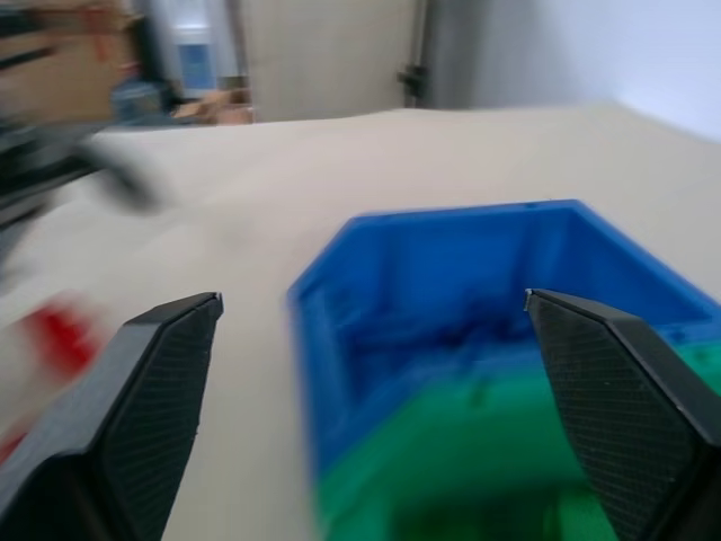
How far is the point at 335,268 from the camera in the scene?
0.245 m

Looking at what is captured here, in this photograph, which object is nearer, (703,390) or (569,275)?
(703,390)

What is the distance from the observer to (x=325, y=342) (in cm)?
21.3

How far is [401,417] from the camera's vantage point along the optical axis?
0.142 metres

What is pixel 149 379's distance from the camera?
0.214ft

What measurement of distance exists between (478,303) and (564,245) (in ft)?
0.208

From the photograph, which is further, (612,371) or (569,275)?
(569,275)

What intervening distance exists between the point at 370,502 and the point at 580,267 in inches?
7.45

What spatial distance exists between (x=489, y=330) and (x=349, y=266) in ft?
0.308

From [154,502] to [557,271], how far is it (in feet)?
0.869

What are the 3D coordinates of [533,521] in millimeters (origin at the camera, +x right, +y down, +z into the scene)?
(66, 94, 163)

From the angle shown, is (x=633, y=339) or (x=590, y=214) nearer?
(x=633, y=339)

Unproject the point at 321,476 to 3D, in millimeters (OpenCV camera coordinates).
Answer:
(-12, 76, 161)

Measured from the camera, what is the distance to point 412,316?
0.877ft

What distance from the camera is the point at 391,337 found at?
25.5 cm

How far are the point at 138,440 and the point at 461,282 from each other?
9.04 inches

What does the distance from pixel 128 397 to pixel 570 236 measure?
0.266m

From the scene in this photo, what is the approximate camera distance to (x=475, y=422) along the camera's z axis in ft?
0.458

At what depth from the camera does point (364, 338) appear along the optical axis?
0.248 m

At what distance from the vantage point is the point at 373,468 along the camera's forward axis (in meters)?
0.148

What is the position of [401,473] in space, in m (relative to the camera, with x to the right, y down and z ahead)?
(0.016, 0.068, 0.147)
